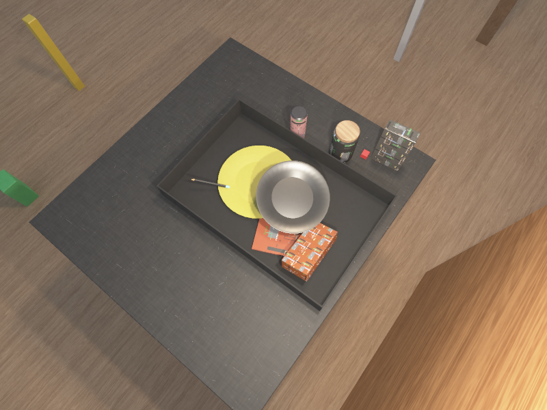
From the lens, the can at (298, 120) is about 44.0 inches away.
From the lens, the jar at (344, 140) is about 42.5 inches away.
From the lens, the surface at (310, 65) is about 97.9 inches away.
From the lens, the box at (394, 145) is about 42.8 inches away.
